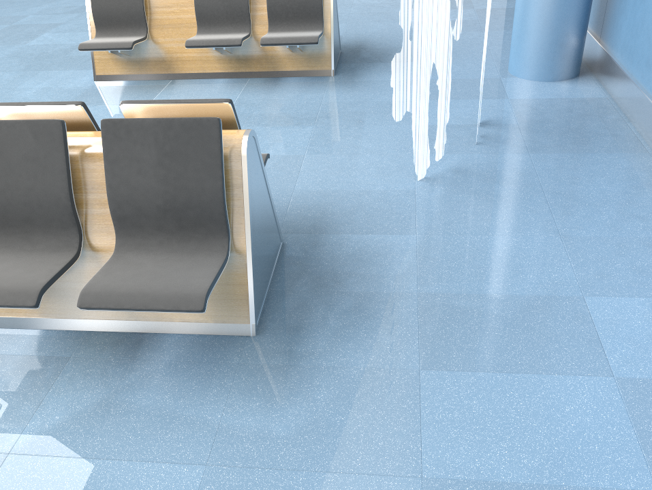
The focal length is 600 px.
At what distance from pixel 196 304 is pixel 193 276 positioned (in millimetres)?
165

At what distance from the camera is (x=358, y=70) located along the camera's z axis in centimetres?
553

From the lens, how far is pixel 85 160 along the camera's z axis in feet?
8.29

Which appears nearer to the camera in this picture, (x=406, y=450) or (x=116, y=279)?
(x=406, y=450)

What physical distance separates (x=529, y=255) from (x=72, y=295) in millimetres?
2167

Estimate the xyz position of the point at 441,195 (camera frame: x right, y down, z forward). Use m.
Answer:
(0.68, -0.29, 3.54)

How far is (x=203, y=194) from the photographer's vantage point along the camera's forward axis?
7.96 ft

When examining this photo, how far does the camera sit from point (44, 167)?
2485mm

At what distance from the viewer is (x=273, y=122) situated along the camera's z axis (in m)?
4.62

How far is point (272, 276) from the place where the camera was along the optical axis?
2.96m

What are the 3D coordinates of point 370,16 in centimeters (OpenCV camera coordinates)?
(53, -270, 717)

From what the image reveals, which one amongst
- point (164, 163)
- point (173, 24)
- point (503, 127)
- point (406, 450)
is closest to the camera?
point (406, 450)

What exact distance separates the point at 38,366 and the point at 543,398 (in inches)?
80.5

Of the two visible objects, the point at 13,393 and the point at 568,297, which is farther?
the point at 568,297

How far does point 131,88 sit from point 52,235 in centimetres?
326

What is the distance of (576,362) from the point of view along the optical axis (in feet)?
7.81

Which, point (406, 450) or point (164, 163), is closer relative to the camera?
point (406, 450)

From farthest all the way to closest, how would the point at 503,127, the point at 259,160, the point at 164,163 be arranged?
the point at 503,127
the point at 259,160
the point at 164,163

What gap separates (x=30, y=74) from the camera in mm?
6039

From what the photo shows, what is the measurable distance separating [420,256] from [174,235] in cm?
123

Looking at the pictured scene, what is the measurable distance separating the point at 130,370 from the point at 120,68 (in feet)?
13.1

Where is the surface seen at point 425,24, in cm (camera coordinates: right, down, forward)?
(53, -117, 321)

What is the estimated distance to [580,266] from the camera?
290 centimetres
